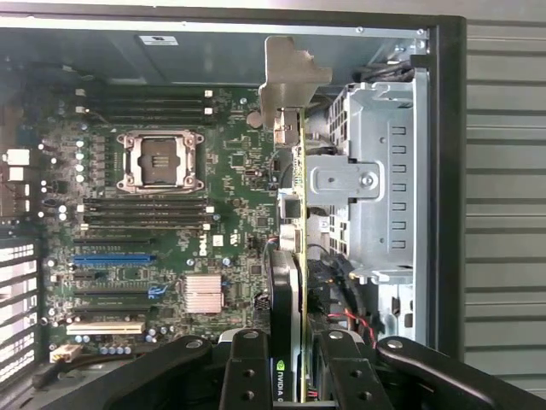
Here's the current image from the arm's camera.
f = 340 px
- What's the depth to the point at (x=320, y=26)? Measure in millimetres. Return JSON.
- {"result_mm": 261}
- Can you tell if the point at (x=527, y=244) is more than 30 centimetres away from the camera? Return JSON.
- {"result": true}
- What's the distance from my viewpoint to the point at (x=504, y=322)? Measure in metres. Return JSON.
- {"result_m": 0.42}
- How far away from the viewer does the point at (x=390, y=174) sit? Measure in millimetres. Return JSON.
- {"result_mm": 331}
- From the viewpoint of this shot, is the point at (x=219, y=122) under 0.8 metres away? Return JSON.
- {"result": true}
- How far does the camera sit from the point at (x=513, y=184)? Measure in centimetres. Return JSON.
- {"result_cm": 42}
